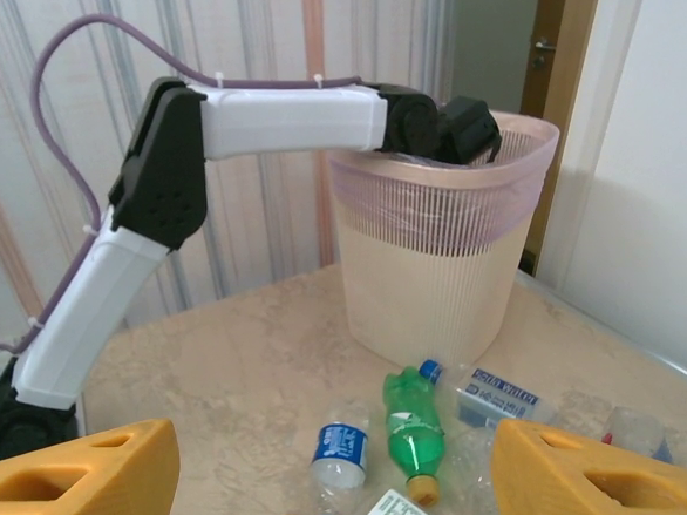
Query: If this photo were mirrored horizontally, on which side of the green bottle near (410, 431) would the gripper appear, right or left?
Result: right
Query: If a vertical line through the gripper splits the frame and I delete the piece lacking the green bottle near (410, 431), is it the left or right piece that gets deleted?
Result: left
